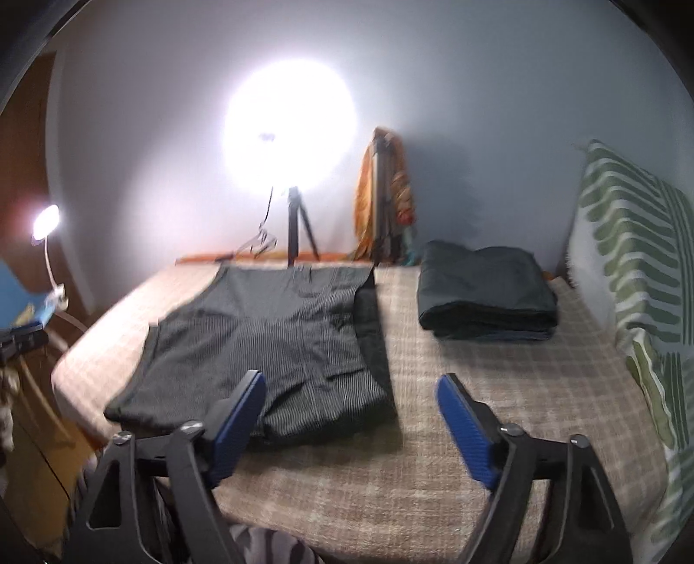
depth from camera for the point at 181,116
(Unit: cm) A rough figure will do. 55
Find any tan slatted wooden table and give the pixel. Not in frame
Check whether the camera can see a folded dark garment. Yep
